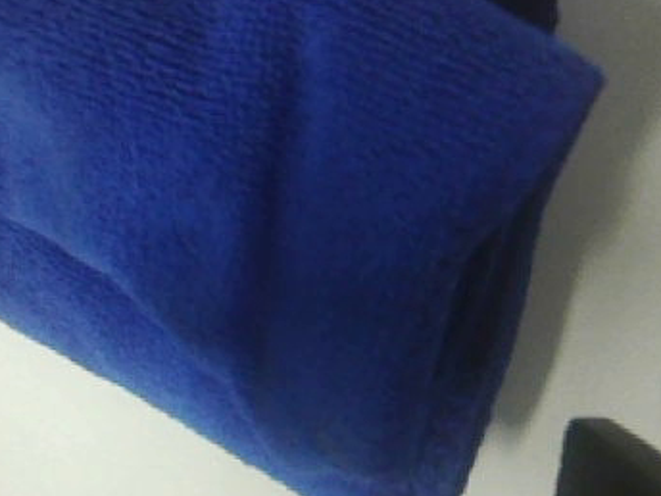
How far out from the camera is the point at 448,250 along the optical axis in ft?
0.388

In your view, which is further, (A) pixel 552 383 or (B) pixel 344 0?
(A) pixel 552 383

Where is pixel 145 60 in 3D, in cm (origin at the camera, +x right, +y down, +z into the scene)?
(-2.4, -2.4, 12.3)

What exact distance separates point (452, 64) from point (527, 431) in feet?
0.242

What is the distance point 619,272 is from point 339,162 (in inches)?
2.07

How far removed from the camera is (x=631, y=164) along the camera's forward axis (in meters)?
0.141

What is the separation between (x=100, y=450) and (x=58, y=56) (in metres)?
0.099

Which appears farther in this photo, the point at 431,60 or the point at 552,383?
the point at 552,383

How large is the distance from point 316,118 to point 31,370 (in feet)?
0.349

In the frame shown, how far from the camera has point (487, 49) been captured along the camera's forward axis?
0.369 ft

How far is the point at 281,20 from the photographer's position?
0.385 ft

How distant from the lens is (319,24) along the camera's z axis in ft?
0.379

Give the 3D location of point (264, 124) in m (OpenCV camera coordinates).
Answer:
(-0.008, -0.016, 0.120)

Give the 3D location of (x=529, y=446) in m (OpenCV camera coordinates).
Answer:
(0.033, 0.033, 0.163)

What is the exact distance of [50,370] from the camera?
0.194 meters

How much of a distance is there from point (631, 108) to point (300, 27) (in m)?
0.051

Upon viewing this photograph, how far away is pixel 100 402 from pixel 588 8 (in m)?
0.119

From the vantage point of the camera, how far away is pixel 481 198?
0.116 m

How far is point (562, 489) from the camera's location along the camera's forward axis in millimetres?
120

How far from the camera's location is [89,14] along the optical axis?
12.4cm
